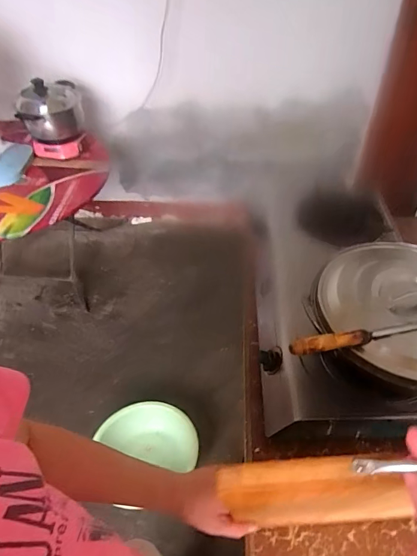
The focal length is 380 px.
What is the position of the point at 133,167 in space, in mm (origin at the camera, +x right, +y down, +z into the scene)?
(-414, -621, 2359)

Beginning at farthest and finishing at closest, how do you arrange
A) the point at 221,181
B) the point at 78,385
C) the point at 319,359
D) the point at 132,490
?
the point at 221,181 → the point at 78,385 → the point at 319,359 → the point at 132,490

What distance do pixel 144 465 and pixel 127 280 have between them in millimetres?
1732

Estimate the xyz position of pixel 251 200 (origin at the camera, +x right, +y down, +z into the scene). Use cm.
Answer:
(26.3, -44.1, 227.4)

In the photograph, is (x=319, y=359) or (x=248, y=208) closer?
(x=319, y=359)

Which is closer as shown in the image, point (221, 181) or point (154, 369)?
point (154, 369)

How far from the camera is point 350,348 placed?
1.786 ft

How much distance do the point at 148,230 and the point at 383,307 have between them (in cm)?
206.0

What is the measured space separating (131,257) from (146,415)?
105.0cm

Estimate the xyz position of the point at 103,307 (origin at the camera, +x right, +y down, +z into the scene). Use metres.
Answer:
(-0.527, 0.164, 2.035)

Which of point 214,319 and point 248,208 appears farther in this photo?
point 248,208

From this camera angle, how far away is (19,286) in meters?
2.151

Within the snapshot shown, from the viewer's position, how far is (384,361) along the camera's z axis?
1.754 ft

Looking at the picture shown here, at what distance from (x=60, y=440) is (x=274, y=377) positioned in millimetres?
411

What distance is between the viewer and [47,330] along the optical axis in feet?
6.445

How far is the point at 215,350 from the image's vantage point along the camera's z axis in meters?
1.758

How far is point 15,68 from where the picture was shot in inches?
71.50

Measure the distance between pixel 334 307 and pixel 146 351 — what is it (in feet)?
4.357

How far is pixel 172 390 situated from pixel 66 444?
4.158ft

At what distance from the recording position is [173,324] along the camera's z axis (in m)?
1.920

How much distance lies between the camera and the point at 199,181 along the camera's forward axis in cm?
234.8

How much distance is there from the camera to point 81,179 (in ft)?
5.489

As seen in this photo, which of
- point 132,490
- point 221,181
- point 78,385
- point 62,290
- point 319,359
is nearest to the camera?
point 132,490
